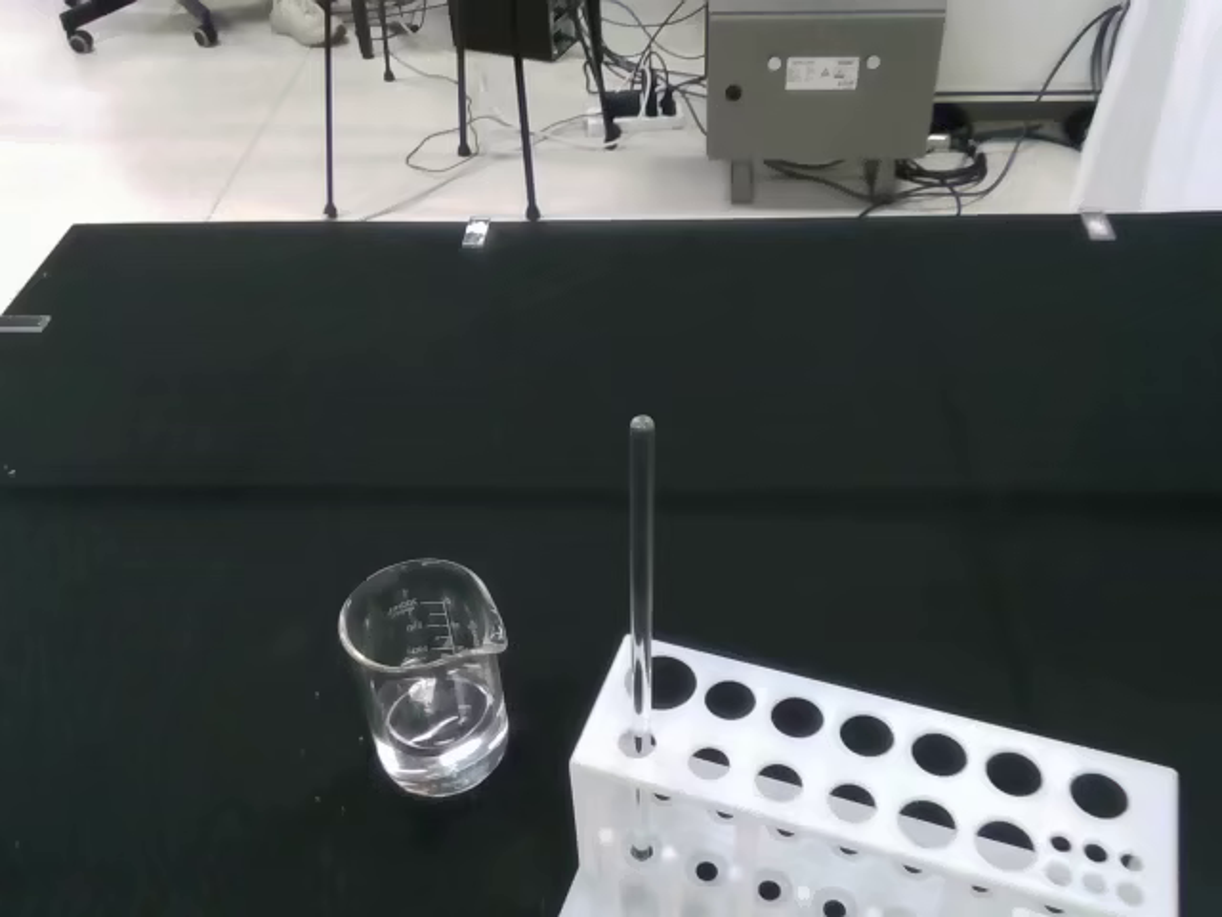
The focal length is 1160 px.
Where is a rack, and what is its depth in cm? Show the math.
Location: (881, 805)
Edge pixels: (571, 776), (1177, 776)
Apparent size = 1177 − 571 = 606 px
Real size ≈ 23.6 cm
Distance from the camera = focal length × real size ÷ apparent size = 1160 × 23.6 ÷ 606 = 45.2 cm
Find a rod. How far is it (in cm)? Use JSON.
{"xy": [640, 575], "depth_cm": 42.1}
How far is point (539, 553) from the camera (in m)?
0.683
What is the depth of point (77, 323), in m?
0.880
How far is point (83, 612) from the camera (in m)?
0.660
